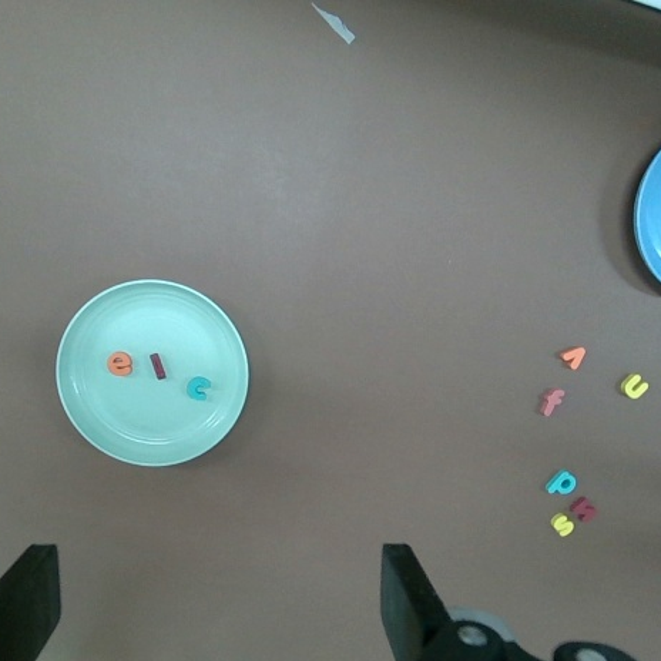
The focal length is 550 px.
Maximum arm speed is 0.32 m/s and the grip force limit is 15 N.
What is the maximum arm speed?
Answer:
0.32 m/s
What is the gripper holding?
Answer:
Nothing, it's empty
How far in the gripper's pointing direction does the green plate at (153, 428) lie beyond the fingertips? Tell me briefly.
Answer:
43.2 cm or so.
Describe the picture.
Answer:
Two dark gripper fingers hang over a grey-brown surface with a mint green plate holding three small colourful letters, more letters scattered to the right, and part of a blue dish at the right edge.
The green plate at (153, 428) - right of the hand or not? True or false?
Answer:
False
